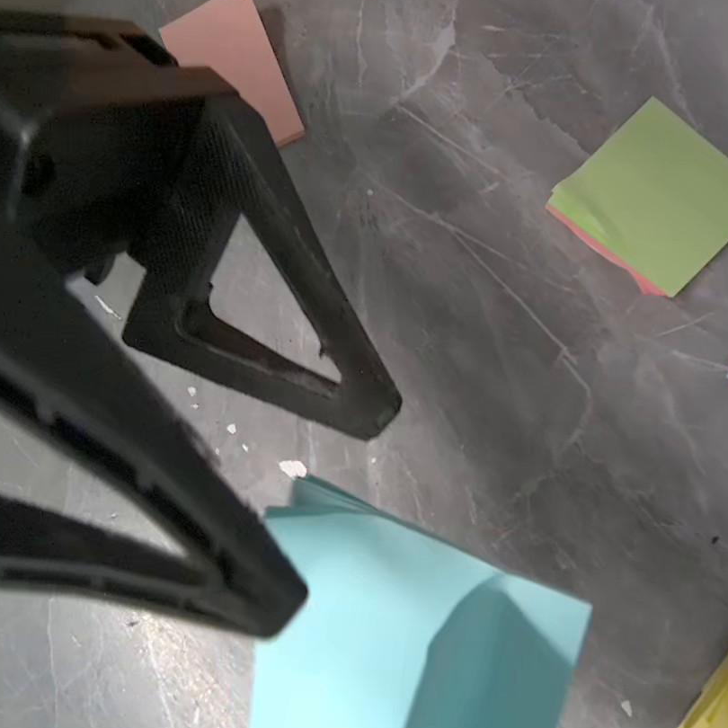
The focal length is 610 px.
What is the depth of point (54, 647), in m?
0.283
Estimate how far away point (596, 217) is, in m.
0.287
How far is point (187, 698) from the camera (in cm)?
27.4
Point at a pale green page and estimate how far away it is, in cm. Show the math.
Position in the image: (657, 197)
Edge pixels: (599, 149), (720, 248)
Size in pixels = sqrt((720 - 599)^2 + (248 - 149)^2) = 156 px
Physical size ≈ 7.3 cm
Distance = focal length * physical size / size in pixels = 610 * 7.3 / 156 = 28.5 cm
